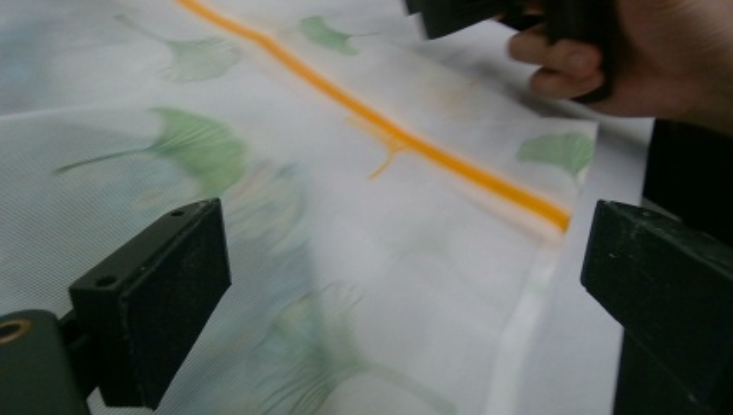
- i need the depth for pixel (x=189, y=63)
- 19.9 cm.
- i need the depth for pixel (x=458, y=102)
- 25.7 cm.
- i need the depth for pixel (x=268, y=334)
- 12.6 cm.
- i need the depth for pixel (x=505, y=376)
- 14.3 cm.
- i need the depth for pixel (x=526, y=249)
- 18.7 cm.
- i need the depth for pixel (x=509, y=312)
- 16.2 cm.
